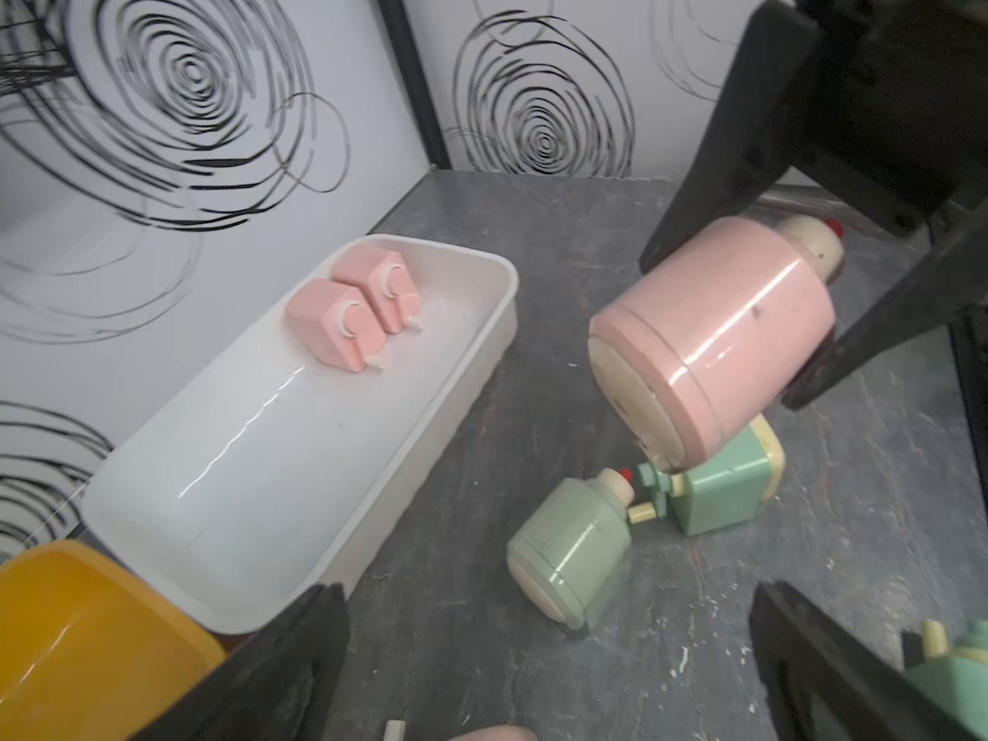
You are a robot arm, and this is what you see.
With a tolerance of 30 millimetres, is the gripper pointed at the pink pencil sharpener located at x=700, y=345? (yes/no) no
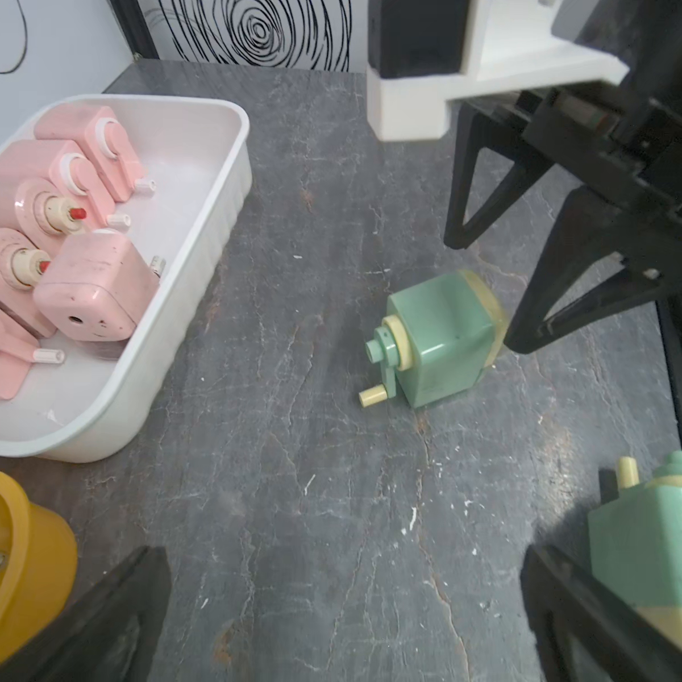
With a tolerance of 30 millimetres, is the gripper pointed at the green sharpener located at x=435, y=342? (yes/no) no
